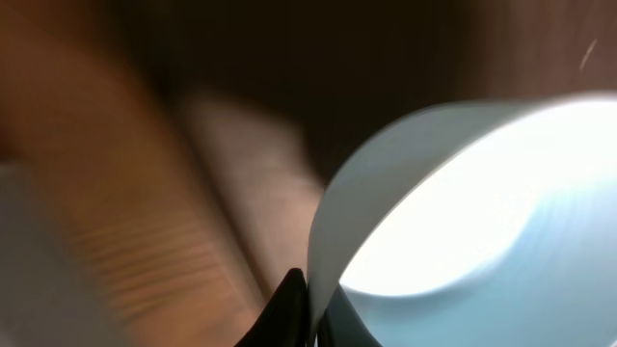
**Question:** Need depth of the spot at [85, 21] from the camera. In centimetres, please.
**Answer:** 12.2 centimetres, roughly.

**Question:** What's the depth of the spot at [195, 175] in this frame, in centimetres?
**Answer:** About 15.0 centimetres.

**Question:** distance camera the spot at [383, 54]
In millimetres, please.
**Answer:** It's 139 millimetres away.

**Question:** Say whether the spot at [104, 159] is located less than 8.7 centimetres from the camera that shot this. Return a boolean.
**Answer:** False

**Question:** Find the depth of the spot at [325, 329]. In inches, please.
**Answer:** It's roughly 2.5 inches from the lens.

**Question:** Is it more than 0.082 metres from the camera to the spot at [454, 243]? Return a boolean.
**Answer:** True

